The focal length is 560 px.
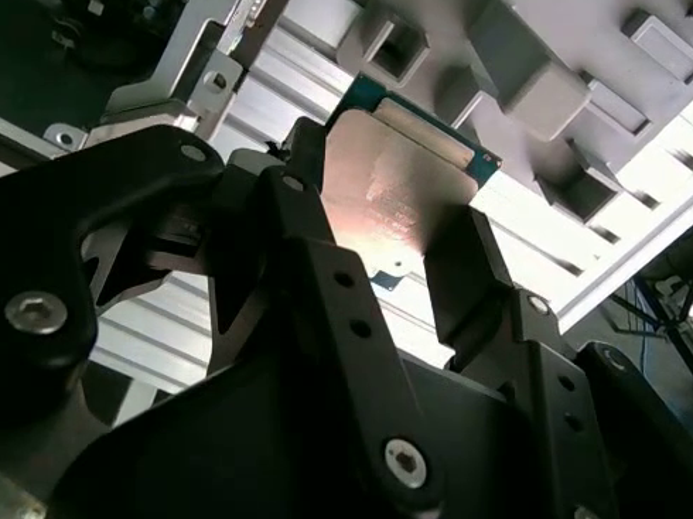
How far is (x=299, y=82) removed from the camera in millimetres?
376

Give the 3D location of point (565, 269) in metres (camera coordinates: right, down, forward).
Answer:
(0.182, 0.008, 0.468)

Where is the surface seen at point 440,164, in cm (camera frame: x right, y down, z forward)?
(2.4, -2.4, 14.1)

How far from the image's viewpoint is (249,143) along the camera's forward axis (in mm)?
404

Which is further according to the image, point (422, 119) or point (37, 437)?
point (422, 119)

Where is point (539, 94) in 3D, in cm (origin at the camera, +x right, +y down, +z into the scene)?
(8.0, -6.9, 22.9)

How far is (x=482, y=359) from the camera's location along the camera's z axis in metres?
0.115

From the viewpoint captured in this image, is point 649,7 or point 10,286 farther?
point 649,7

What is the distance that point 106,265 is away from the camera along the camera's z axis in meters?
0.092

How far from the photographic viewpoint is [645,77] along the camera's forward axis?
0.359 metres

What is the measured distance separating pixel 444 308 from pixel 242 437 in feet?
0.273

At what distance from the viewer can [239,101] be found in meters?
0.384

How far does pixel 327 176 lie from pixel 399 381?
0.261ft

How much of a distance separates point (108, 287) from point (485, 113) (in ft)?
1.081

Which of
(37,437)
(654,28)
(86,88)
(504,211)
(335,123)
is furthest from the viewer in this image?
(504,211)

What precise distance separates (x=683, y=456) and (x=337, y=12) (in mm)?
323

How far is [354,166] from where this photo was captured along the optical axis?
14.1cm

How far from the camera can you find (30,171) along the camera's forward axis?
0.268ft

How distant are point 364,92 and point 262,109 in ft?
0.892

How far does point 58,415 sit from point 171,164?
48 millimetres

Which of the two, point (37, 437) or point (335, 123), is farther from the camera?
point (335, 123)

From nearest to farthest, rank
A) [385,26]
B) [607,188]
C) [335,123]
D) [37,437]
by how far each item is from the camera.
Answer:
[37,437]
[335,123]
[385,26]
[607,188]

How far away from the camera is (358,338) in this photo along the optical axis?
77 millimetres
